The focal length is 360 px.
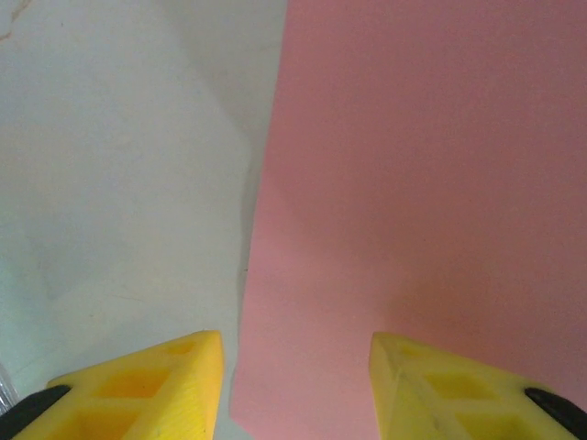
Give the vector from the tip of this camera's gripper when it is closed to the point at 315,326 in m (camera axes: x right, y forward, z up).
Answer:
(0.007, 0.023, -0.001)

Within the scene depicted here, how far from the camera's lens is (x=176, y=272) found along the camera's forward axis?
0.141 m

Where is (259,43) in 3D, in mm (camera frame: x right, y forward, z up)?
(-8, 90, 45)

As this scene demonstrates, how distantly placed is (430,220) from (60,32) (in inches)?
5.29

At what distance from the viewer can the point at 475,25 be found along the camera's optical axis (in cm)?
6.9

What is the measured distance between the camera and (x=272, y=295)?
121 millimetres

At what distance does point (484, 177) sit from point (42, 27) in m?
0.150

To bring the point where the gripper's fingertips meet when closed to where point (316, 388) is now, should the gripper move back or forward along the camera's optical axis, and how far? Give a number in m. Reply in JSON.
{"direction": "forward", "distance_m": 0.034}

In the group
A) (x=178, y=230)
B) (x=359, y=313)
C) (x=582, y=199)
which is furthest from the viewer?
(x=178, y=230)

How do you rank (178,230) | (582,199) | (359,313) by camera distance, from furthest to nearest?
(178,230), (359,313), (582,199)

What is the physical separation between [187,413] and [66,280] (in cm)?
15.7

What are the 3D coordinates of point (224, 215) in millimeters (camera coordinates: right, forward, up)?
(-22, 118, 1)

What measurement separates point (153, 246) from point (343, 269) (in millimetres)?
79

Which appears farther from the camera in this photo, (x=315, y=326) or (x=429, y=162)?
(x=315, y=326)

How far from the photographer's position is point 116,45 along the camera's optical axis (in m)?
0.112

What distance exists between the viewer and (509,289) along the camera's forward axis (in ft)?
0.275

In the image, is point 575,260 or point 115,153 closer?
point 575,260

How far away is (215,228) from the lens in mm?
122

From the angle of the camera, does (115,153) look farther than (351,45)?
Yes

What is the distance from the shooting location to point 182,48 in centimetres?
10.1

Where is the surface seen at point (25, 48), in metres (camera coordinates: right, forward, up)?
(-0.100, 0.134, 0.065)

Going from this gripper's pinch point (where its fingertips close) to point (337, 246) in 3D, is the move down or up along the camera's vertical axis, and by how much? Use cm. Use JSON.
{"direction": "up", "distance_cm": 2.6}

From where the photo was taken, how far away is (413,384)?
6.5cm

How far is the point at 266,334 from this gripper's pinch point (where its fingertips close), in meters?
0.038

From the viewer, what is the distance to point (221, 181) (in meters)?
0.113

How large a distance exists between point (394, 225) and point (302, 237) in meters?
0.028

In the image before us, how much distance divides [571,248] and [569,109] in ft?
0.095
